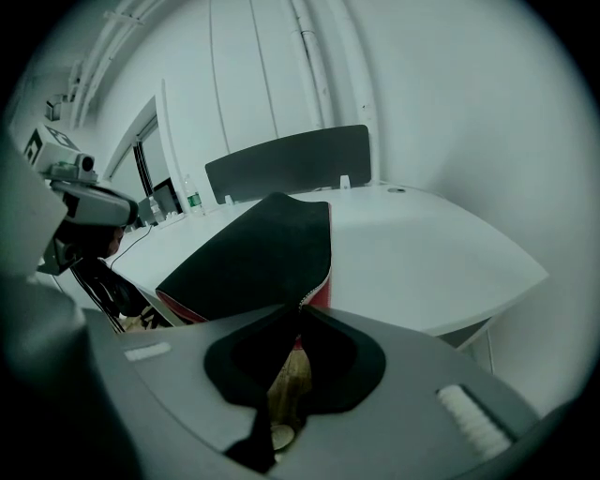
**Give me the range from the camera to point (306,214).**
Roughly 33.2 centimeters.

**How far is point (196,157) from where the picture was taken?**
Roughly 71.6 centimeters.

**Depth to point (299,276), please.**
Roughly 16.5 centimeters.

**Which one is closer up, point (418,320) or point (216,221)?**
Point (418,320).

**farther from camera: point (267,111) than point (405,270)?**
Yes.

